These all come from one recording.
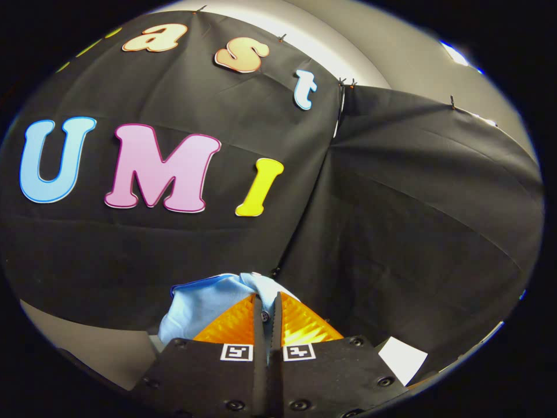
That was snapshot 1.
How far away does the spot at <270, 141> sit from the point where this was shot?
745 millimeters
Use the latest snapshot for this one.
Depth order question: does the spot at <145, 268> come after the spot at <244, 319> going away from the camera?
yep
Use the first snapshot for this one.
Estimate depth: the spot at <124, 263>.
504 millimeters
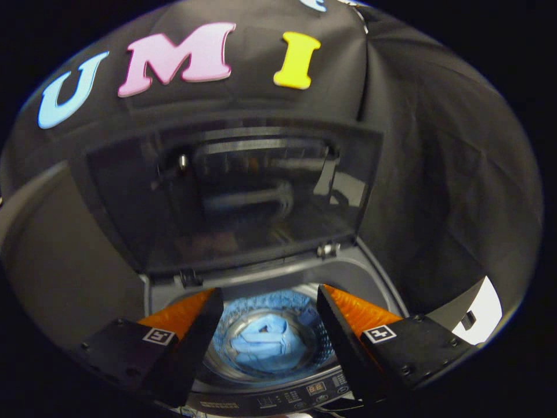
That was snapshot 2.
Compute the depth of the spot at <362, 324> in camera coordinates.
80 millimeters
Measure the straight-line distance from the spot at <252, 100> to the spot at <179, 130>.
519 millimeters
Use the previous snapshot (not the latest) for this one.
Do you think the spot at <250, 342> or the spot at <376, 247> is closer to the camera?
the spot at <250, 342>
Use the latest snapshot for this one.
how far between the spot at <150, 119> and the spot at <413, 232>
1045 millimeters
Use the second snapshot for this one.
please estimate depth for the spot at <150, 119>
422 millimeters
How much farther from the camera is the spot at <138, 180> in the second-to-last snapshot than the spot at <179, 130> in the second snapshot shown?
328 millimeters
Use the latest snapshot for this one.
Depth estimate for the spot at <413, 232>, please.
620 millimeters
